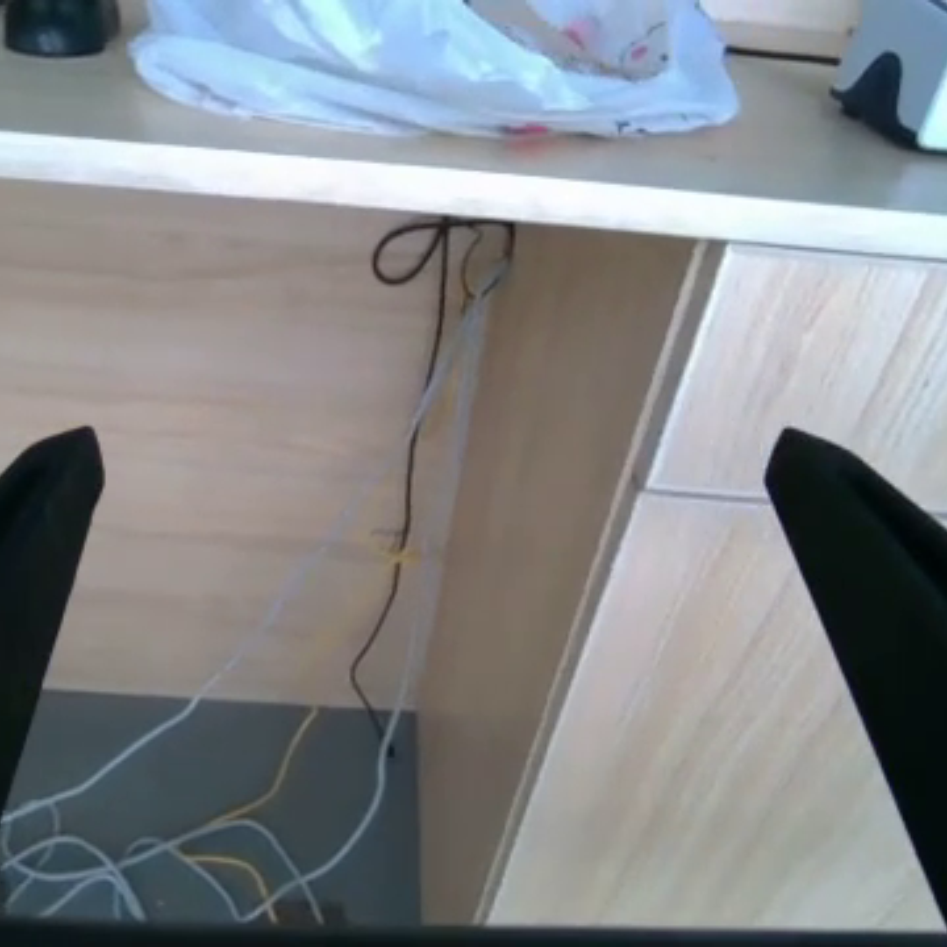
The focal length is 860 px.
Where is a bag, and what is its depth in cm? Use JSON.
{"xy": [388, 67], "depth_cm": 33.0}
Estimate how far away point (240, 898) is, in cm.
100.5
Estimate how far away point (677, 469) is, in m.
0.429
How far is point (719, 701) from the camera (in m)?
0.517
